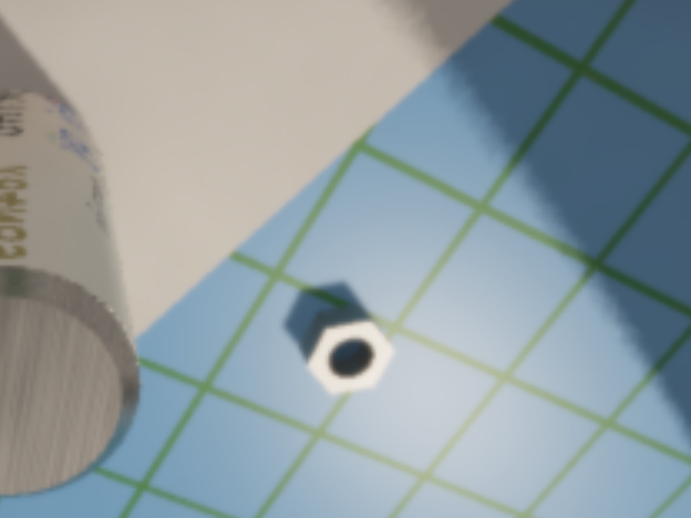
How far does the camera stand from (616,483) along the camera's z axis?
0.412 meters

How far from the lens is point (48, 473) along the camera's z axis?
0.183 metres

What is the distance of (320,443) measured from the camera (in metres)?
0.367

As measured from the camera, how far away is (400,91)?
0.317 m

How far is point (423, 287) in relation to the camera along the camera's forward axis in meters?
0.351

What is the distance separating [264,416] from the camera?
1.167ft

